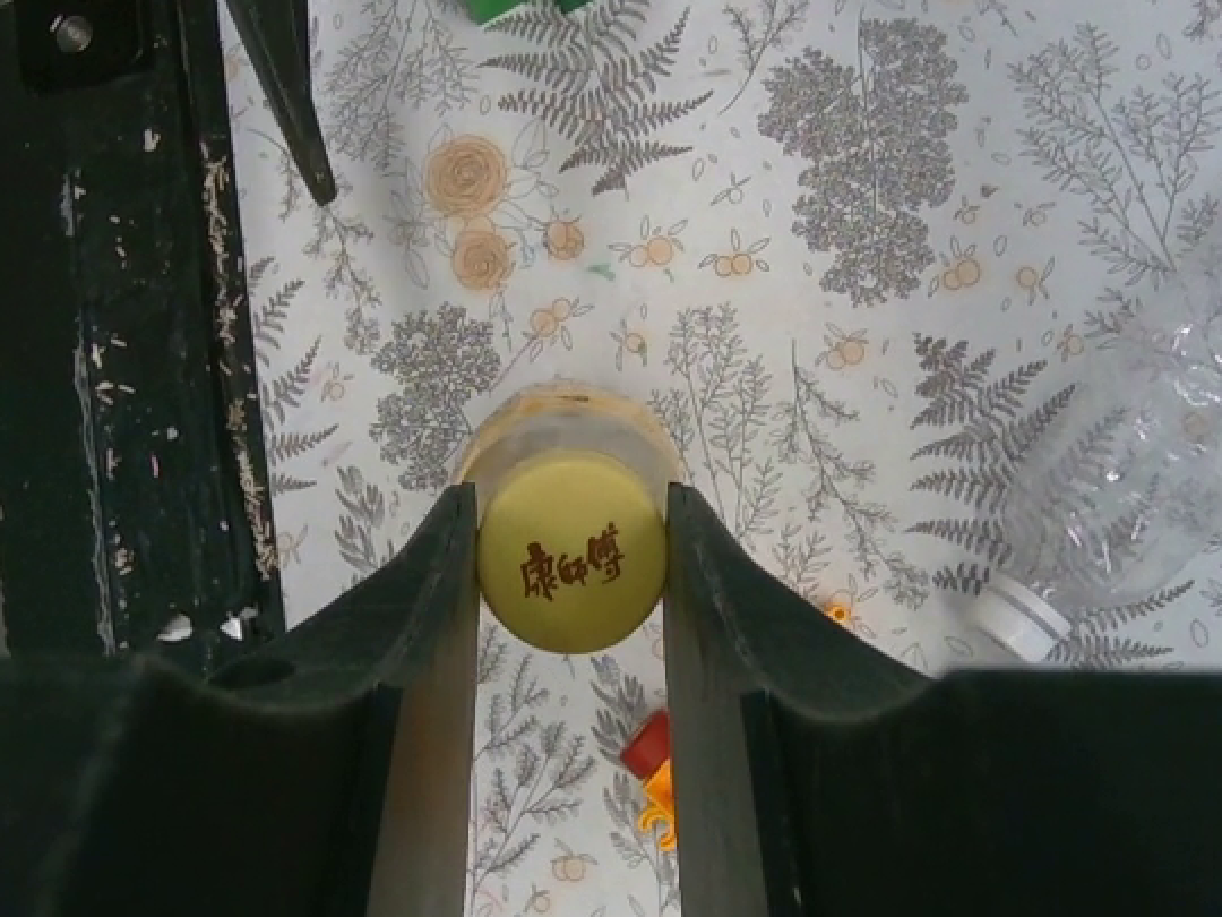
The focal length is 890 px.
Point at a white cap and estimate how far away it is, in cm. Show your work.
Location: (1012, 616)
Opposite edges: (1002, 644), (1036, 596)
Size in the image = sqrt((1036 - 1002)**2 + (644 - 596)**2) = 59 px
Physical size ~ 2.1 cm
Distance from the camera = focal length * physical size / size in the image = 890 * 2.1 / 59 = 31.7 cm
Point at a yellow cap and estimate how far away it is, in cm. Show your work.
Location: (571, 537)
Opposite edges: (572, 451), (572, 653)
Size in the image = 653 - 451 = 202 px
Physical size ~ 3.0 cm
Distance from the camera = focal length * physical size / size in the image = 890 * 3.0 / 202 = 13.2 cm
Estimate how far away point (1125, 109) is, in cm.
37.8
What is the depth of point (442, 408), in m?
0.404
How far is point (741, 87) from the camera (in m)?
0.403
